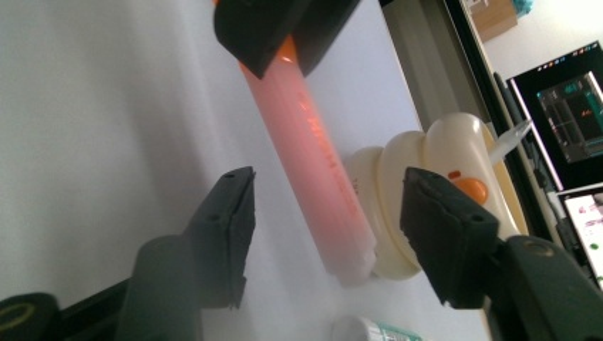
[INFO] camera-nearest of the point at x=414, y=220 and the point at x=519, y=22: The point at x=414, y=220.
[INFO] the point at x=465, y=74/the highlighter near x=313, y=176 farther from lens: The point at x=465, y=74.
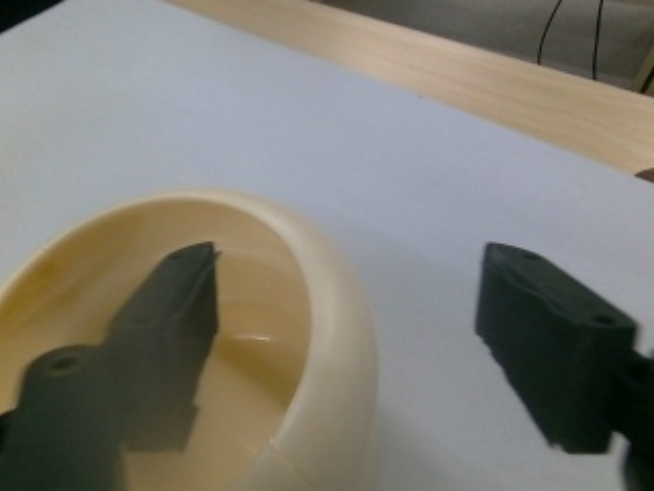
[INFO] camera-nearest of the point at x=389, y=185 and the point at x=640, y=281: The point at x=640, y=281.
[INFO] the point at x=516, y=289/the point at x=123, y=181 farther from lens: The point at x=123, y=181.
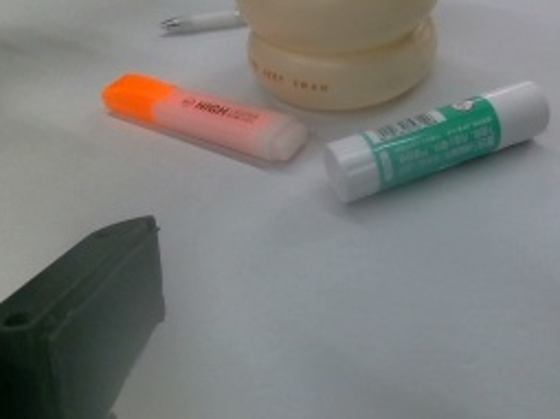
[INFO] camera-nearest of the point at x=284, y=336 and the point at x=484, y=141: The point at x=284, y=336.
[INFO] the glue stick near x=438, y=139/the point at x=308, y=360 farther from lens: The glue stick near x=438, y=139.
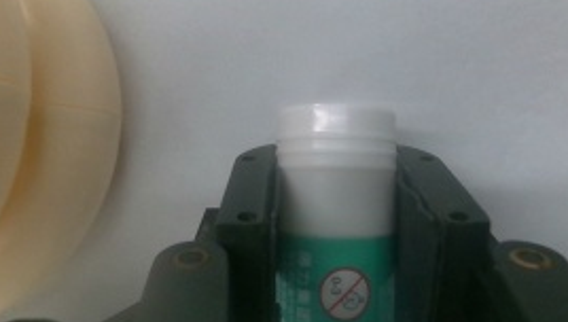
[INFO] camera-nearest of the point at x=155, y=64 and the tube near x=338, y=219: The tube near x=338, y=219.
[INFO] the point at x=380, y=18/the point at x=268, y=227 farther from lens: The point at x=380, y=18.
